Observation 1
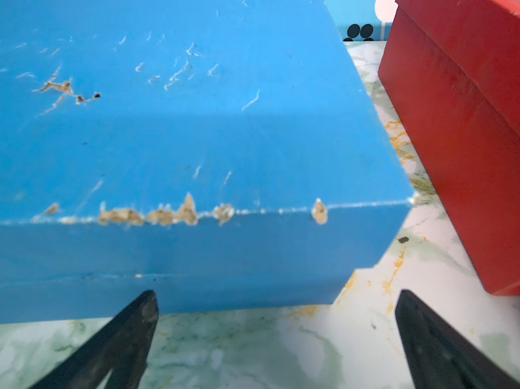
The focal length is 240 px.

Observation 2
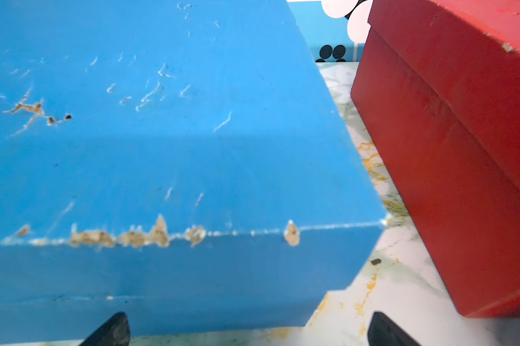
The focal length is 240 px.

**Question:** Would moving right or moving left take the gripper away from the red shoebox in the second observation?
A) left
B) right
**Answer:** A

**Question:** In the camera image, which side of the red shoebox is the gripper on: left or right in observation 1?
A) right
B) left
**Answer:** B

